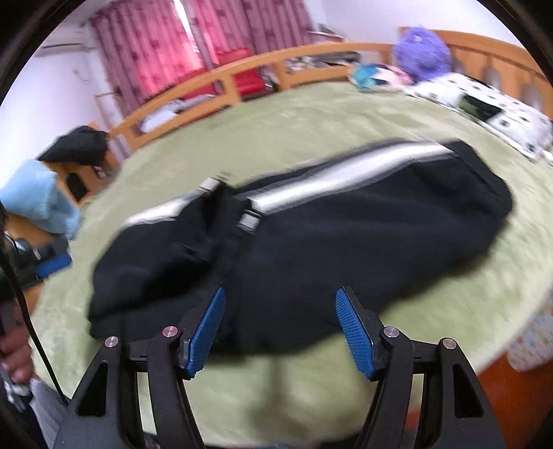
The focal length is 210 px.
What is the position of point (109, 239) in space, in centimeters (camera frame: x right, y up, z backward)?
(-43.8, -0.9, -41.5)

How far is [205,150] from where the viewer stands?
60.9cm

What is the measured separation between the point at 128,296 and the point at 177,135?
3.246 ft

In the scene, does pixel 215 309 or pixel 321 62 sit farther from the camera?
pixel 321 62

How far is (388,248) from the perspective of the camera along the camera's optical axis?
166 mm

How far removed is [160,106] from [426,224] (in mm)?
1240

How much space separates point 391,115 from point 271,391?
653 mm

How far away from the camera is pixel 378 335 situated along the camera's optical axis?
73mm

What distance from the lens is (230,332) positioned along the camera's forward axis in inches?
6.38

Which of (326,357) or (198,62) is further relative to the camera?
(198,62)

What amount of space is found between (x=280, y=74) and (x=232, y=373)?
1189mm

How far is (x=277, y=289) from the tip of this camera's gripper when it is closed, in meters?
0.05

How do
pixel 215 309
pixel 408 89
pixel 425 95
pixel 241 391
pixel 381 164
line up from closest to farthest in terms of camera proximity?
pixel 215 309 → pixel 241 391 → pixel 381 164 → pixel 425 95 → pixel 408 89

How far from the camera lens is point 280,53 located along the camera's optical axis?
77.6cm

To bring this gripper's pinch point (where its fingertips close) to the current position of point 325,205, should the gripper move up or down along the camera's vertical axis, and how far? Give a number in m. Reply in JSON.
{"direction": "up", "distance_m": 0.074}

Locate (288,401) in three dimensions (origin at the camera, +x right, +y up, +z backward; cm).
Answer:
(0.7, -13.5, -13.4)

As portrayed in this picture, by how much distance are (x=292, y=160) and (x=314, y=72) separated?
34.60 inches

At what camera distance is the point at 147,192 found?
0.52 meters

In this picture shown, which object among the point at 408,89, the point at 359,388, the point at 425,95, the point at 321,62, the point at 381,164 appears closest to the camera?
the point at 359,388

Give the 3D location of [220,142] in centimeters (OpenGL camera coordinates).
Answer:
(-19.0, 29.7, -61.3)

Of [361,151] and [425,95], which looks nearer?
[361,151]

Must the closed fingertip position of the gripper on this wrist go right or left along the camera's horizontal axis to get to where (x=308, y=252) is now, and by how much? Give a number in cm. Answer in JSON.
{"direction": "right", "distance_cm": 2.5}

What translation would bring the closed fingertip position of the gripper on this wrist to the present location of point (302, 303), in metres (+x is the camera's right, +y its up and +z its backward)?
(0.017, -0.018, -0.036)

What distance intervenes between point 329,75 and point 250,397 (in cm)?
129.7

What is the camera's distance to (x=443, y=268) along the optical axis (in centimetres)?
14.4

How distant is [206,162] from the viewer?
0.52 metres

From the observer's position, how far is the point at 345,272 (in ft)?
0.55
